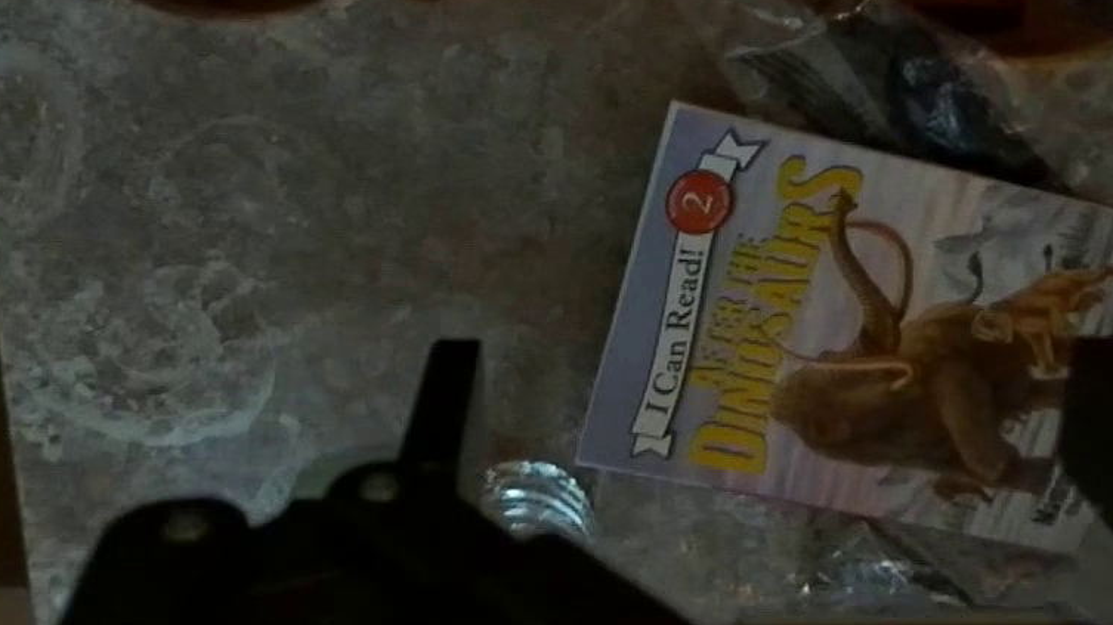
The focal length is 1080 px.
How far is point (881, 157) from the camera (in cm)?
41.9
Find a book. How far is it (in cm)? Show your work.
Location: (862, 299)
Edges: (856, 513), (940, 167)
Size in pixels = sqrt((940 - 856)^2 + (513 - 167)^2) = 356 px
Real size: about 15.3 cm
Depth = focal length * real size / size in pixels = 1080 * 15.3 / 356 = 46.4 cm
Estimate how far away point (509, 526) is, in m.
0.468
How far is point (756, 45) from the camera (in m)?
0.388
